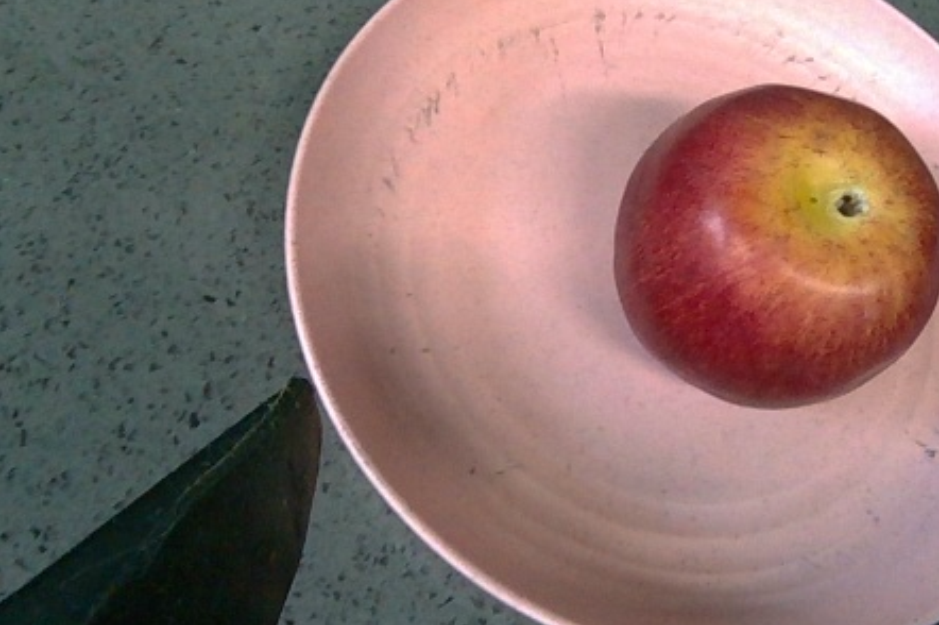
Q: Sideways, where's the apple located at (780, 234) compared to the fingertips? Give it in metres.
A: right by 0.036m
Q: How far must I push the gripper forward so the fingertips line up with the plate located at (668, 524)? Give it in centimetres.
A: around 7.2cm
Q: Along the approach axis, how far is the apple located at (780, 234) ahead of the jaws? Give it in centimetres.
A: around 8.2cm
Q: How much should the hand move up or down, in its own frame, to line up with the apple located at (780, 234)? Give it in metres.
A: down by 0.022m
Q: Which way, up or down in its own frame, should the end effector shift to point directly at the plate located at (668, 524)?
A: down
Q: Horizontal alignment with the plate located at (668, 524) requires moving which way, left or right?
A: right
